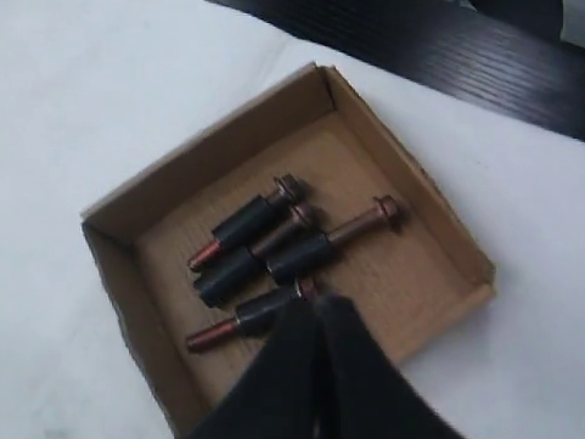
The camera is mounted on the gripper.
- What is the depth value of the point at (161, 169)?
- 31.2 cm.
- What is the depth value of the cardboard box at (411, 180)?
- 28.9 cm.
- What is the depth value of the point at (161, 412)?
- 31.6 cm.
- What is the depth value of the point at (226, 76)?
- 37.1 cm.
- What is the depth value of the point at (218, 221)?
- 33.8 cm.
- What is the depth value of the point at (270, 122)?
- 32.5 cm.
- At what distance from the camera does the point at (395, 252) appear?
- 30.7 cm.
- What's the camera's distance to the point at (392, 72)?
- 34.4 cm.
